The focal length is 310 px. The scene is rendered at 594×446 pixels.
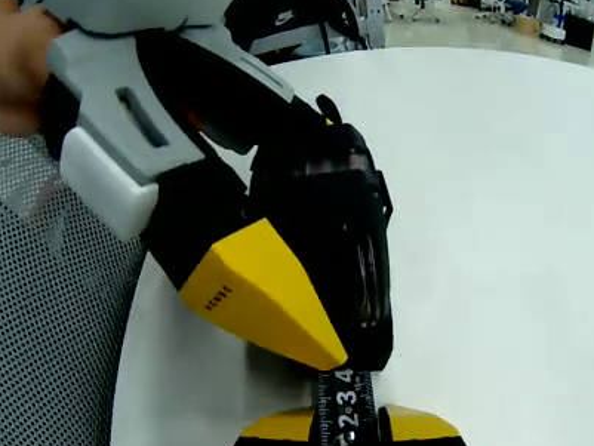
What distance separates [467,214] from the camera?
17.6 cm

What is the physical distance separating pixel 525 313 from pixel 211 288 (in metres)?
0.15

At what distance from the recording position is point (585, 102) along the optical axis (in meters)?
0.26

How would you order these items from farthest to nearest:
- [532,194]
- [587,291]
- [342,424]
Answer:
[532,194] > [587,291] > [342,424]

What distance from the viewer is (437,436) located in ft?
0.22

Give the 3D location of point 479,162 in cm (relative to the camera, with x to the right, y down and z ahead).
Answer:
(13.5, -5.0, 20.7)

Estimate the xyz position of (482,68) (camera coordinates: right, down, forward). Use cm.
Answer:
(23.7, -21.9, 33.5)

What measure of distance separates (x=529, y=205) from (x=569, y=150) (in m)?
0.11

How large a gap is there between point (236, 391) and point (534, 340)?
15.0 cm

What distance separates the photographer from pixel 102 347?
0.18 m

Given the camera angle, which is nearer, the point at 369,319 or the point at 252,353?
the point at 369,319

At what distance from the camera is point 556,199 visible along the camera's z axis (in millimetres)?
168

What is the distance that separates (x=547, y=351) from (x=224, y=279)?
0.15 metres

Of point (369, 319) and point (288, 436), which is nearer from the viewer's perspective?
point (288, 436)

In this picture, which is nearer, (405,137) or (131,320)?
(131,320)

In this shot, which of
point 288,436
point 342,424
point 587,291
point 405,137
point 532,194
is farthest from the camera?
point 405,137

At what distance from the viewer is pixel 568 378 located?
94 mm

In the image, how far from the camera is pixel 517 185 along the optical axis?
0.18m

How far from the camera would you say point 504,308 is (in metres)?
0.13

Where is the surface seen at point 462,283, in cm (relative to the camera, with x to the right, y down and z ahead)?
(8.6, 3.0, 14.5)

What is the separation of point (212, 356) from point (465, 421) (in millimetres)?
127

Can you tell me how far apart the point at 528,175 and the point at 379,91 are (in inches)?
7.19

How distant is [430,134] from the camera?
0.24 meters
